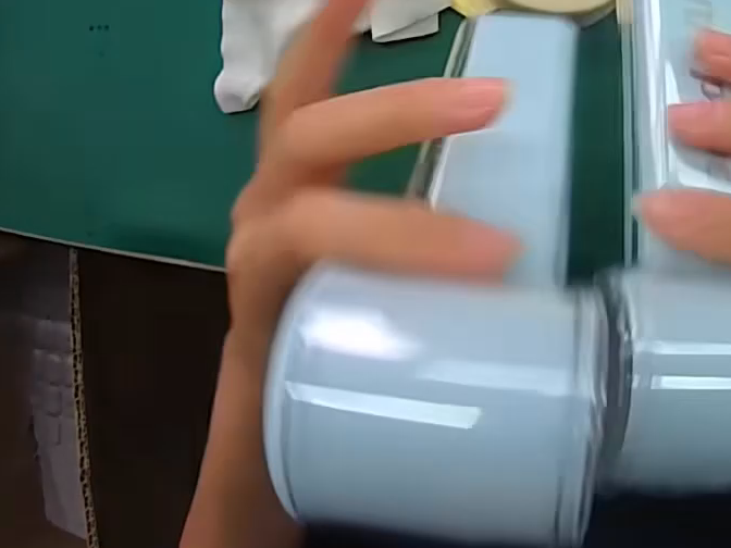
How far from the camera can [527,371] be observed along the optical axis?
0.110 meters

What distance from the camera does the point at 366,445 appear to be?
0.112m

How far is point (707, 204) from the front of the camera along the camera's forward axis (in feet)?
0.424

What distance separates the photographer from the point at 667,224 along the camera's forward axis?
0.133 meters

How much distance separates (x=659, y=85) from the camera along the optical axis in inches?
6.07

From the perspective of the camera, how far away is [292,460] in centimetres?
11.6

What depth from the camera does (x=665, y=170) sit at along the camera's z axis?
15.0 centimetres
